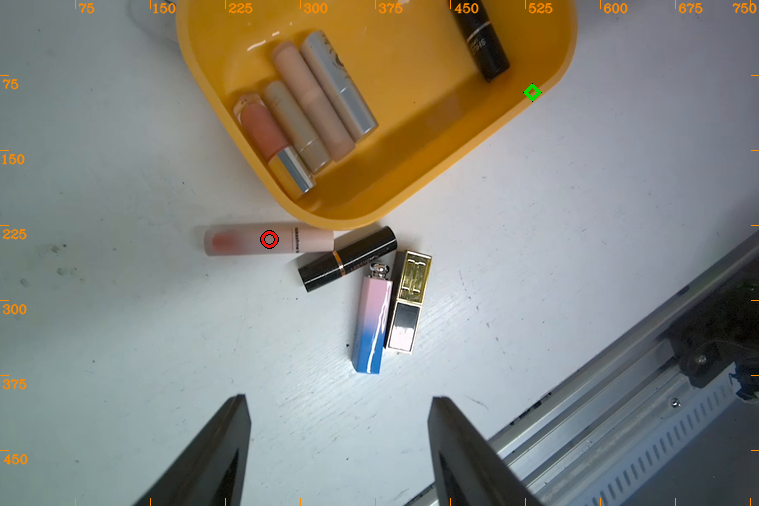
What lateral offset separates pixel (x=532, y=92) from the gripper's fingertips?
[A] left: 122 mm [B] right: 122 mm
[B]
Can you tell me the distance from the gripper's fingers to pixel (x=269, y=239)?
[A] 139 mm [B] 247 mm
[A]
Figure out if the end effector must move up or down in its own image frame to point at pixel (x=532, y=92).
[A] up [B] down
[A]
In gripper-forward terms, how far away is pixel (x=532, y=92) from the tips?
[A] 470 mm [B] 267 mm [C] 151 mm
[C]
